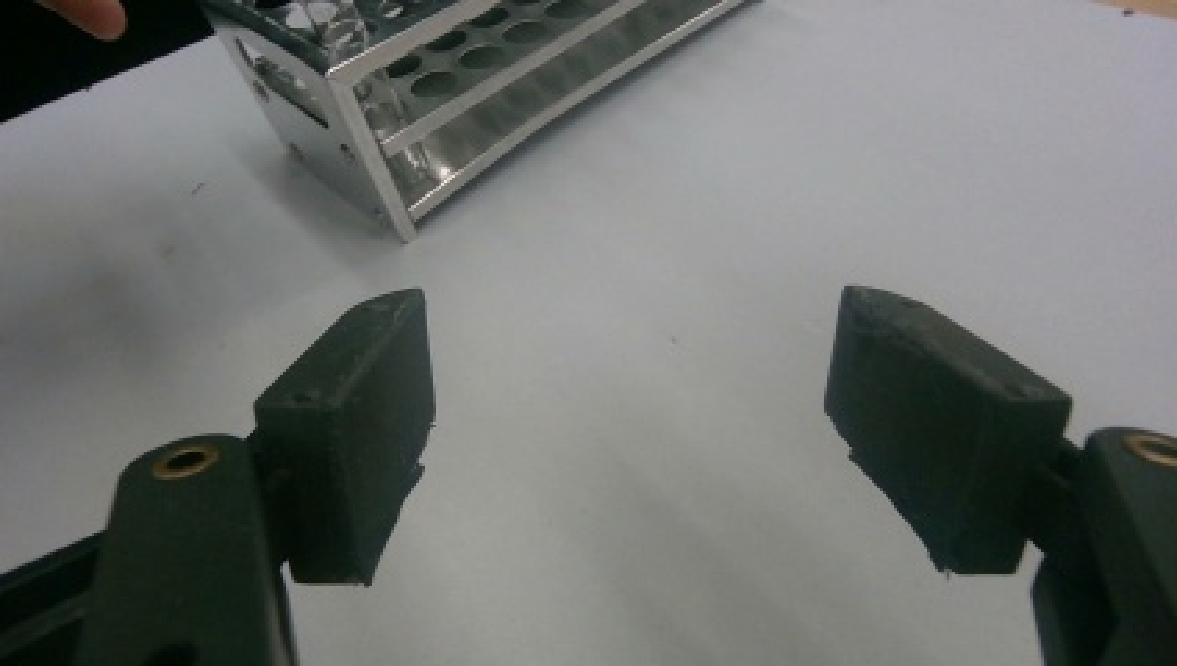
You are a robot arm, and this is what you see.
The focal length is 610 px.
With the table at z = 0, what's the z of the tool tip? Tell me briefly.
The drop is 6.6 cm.
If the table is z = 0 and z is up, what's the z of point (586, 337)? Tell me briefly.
Its height is 0.0 cm.
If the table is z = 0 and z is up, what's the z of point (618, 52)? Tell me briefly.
Its height is 1.7 cm.
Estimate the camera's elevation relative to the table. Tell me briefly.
The camera is at 16.0 cm.
